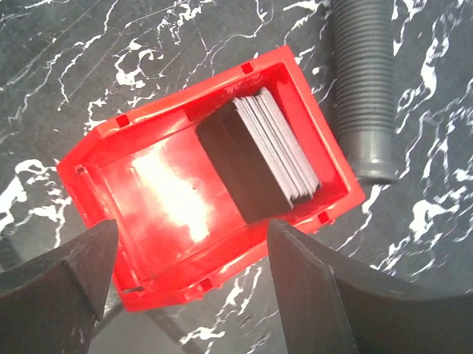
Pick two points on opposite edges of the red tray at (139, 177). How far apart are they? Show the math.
Real size ≈ 11.8 cm
Opposite edges: (167, 96), (251, 264)
Size in the image = √((251 − 167)² + (264 − 96)²) = 188 px
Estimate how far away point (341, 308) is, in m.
0.074
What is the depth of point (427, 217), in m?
0.330
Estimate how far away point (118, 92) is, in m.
0.293
